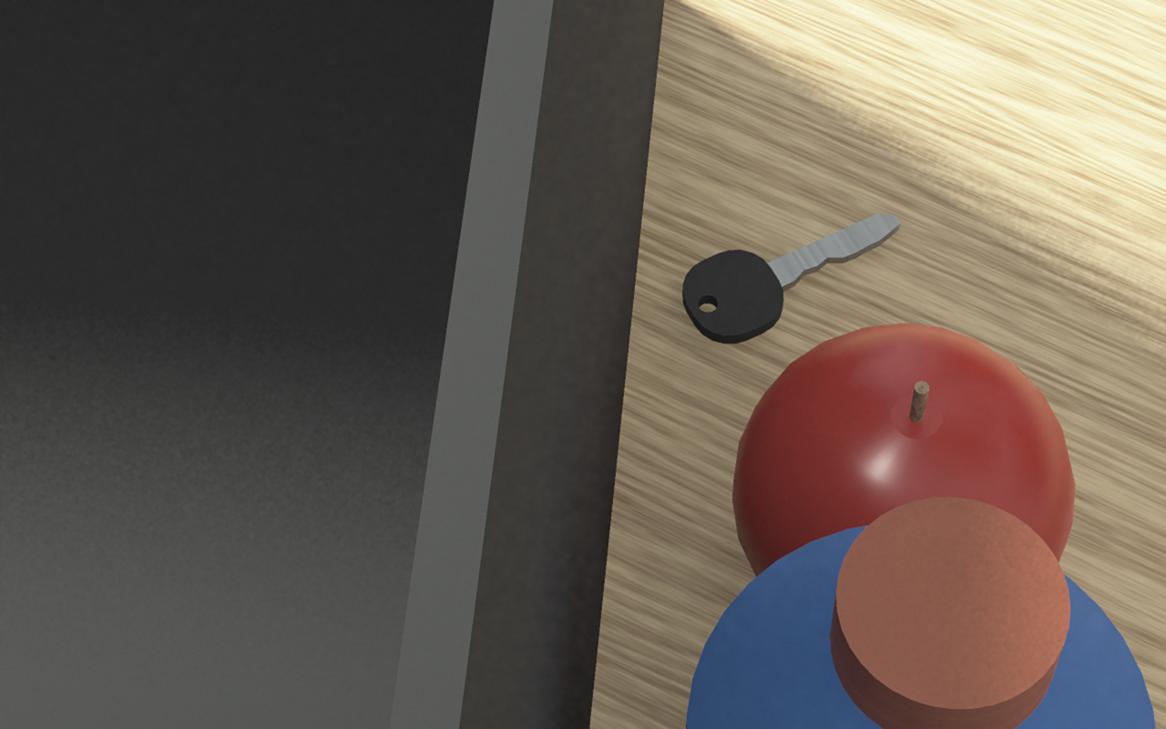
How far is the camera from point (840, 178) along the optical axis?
543 mm

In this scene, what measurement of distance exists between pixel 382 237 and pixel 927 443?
0.455 ft

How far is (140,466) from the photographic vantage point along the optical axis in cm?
50.9

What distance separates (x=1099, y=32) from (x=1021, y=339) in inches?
3.15

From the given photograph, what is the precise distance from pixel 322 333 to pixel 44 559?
7.1 centimetres

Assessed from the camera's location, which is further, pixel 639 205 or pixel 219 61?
pixel 219 61

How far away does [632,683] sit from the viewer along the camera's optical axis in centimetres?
48.7

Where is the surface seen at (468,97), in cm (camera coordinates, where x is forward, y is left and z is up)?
(55.2, 2.4, 5.6)

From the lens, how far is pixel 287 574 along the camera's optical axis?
19.56 inches

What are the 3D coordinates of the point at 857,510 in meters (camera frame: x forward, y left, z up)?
(0.446, -0.047, -0.025)

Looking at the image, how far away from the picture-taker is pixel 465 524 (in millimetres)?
259

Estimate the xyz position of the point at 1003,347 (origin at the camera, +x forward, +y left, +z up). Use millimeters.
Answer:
(522, -84, 3)

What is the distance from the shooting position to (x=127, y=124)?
55.0cm

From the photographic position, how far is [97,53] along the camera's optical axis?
1.837 ft

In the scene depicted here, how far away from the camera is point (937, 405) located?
45.1 cm

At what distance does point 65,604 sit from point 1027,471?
18.2 centimetres

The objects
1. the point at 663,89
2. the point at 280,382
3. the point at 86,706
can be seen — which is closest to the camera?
the point at 86,706

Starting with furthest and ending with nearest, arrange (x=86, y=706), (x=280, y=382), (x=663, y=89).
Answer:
(x=663, y=89) → (x=280, y=382) → (x=86, y=706)

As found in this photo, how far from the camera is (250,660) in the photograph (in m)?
0.488

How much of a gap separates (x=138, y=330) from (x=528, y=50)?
0.252m

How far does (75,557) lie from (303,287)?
0.073 m

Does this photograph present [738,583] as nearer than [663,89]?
Yes
